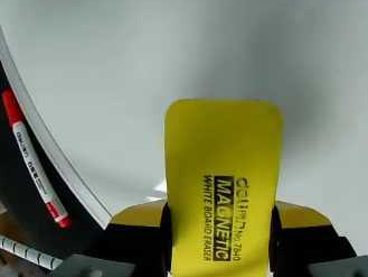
the surface at (156, 80) distance from lens ... 17 cm
the surface at (203, 133) distance to camera ... 9 cm
the surface at (233, 155) camera range ... 9 cm
d_depth(the surface at (291, 24), the surface at (224, 201)) ... 6 cm
measured depth of the surface at (42, 76) ... 19 cm
estimated depth of the surface at (233, 197) ... 9 cm
est. distance the surface at (291, 24) to the surface at (233, 155) ... 13 cm
